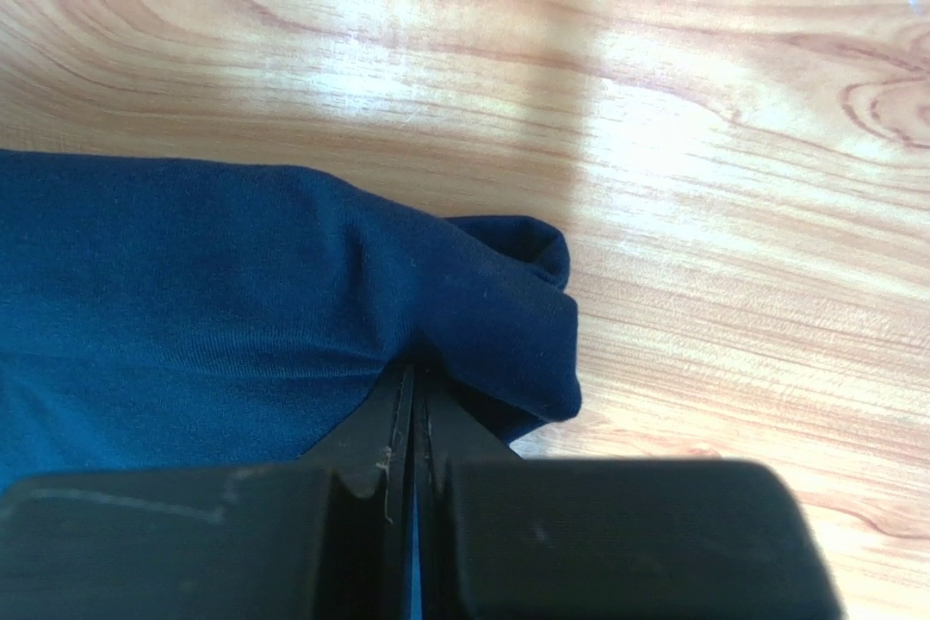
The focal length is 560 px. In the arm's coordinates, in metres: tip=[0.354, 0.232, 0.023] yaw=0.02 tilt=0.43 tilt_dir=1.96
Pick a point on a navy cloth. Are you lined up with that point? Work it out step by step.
Navy cloth: pixel (178, 302)
Where the gripper would land: (421, 353)
Gap right in the image ≈ -0.049 m
Gap up in the image ≈ 0.029 m
Image right, in the arm's axes = (cos(yaw), sin(yaw)) = (cos(0.02), sin(0.02)) = (1.000, 0.020)
Image up, in the arm's axes = (-sin(yaw), cos(yaw)) = (-0.020, 1.000)
Move = gap right * image right + gap up * image up = -0.049 * (1.000, 0.020) + 0.029 * (-0.020, 1.000) = (-0.050, 0.028) m
Goal = tip + move = (0.354, 0.232) + (-0.050, 0.028) = (0.304, 0.260) m
Distance to move = sqrt((-0.050)^2 + 0.028^2) = 0.057 m
Lined up (within 0.02 m)? 0.057 >= 0.02, so no
